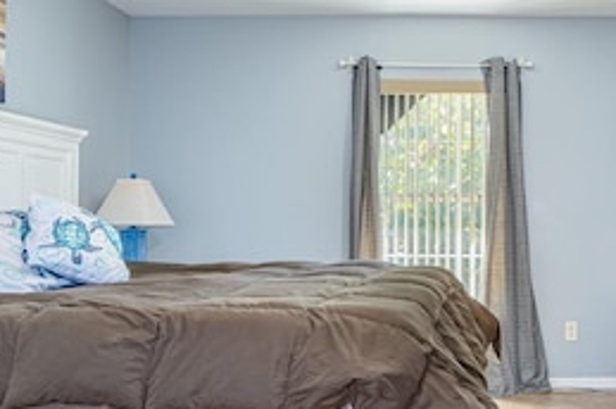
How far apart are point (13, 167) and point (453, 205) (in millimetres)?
2471

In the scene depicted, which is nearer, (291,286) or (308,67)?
(291,286)

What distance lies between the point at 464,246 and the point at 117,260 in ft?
7.76

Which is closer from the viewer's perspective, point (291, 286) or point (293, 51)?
point (291, 286)

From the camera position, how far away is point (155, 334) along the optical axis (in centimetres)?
164

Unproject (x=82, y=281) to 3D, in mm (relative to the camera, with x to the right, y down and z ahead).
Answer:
(-784, 287, 2722)

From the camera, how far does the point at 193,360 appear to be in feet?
5.24

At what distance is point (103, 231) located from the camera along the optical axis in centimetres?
288

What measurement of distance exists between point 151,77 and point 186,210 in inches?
35.7

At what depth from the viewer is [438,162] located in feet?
14.6

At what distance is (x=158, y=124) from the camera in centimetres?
480

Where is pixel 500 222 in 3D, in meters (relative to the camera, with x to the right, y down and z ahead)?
(1.24, 0.12, 4.16)

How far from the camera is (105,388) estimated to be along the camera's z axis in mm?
1631

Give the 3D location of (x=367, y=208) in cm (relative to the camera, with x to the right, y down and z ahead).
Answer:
(41, 3, 436)

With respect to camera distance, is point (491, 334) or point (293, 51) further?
point (293, 51)

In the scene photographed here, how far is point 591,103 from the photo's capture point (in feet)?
13.6

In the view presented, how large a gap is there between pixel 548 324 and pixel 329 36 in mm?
2356

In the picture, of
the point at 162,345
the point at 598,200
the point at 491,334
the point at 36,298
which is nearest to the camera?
the point at 162,345

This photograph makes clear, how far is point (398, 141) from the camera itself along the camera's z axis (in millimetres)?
4489

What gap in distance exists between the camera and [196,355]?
160 cm

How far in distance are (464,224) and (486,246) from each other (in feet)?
0.87

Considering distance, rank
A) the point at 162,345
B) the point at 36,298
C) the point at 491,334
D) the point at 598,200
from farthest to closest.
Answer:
the point at 598,200, the point at 491,334, the point at 36,298, the point at 162,345

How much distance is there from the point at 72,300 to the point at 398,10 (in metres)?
3.02
